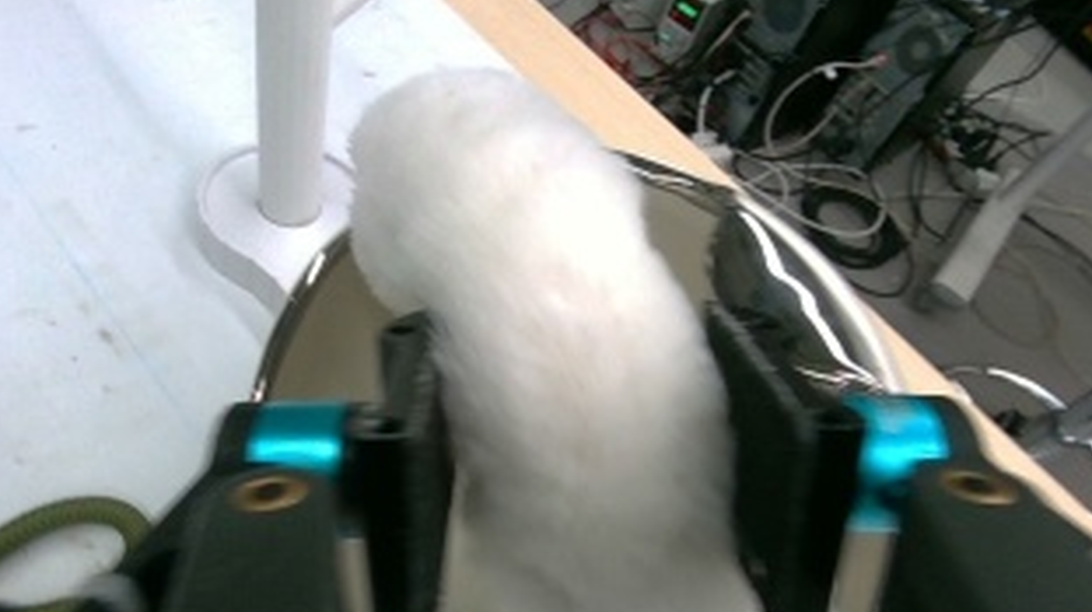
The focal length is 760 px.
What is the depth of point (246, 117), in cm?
29.0
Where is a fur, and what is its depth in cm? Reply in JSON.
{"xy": [498, 229], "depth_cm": 10.1}
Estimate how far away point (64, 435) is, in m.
0.21
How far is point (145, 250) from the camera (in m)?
0.25
